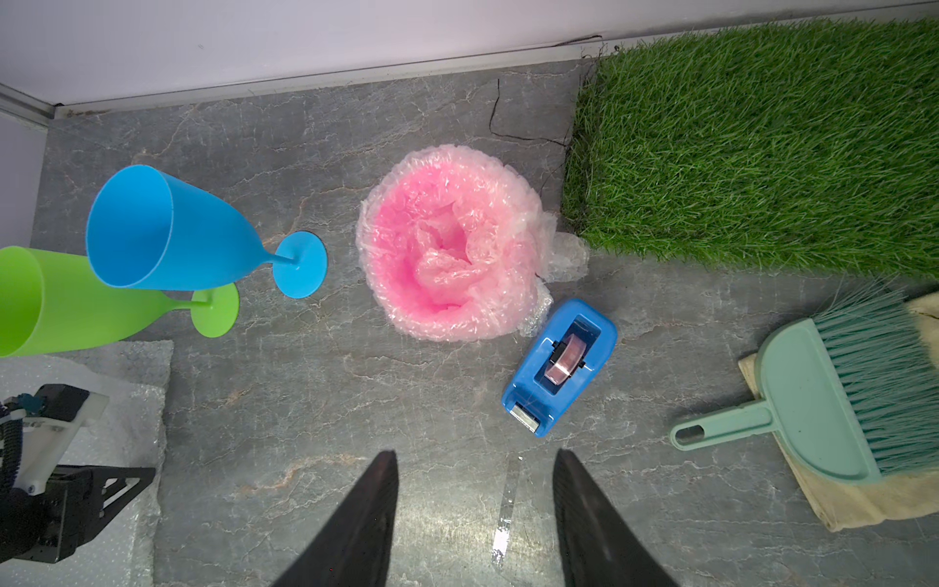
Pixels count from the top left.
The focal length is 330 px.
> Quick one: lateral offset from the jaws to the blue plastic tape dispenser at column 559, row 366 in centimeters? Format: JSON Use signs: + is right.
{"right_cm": 6.8}
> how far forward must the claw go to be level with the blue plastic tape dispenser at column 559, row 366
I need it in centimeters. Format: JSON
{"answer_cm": 14.7}
